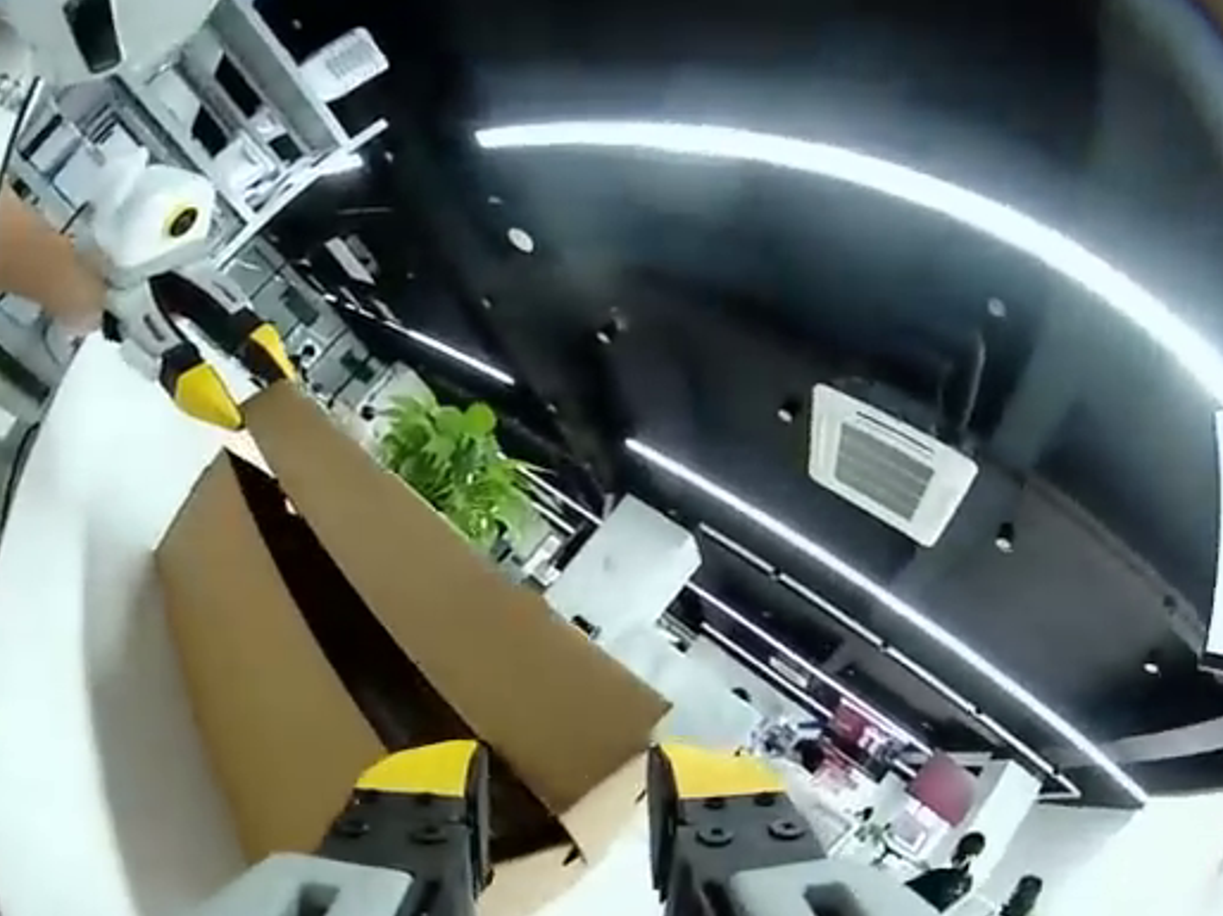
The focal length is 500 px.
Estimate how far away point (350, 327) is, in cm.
527.0
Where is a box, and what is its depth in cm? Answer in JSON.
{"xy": [419, 624], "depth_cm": 14.4}
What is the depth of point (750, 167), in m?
1.670
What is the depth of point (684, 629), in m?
5.803
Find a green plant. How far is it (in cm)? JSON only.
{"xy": [441, 450], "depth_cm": 84.4}
